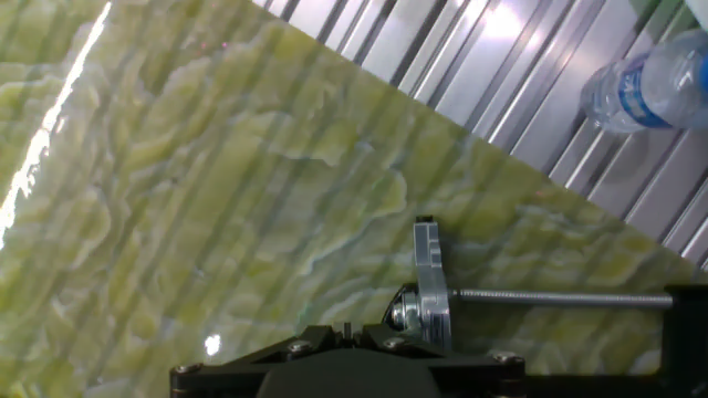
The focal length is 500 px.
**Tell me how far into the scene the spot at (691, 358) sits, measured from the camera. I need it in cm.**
About 44.0 centimetres.

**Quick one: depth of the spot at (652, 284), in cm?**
About 45.7 centimetres.

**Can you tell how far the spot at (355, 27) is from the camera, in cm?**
About 46.3 centimetres.

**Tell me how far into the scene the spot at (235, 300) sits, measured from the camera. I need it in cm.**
About 50.2 centimetres.

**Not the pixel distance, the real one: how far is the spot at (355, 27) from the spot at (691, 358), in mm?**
About 421 millimetres.

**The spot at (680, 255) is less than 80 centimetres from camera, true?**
Yes.

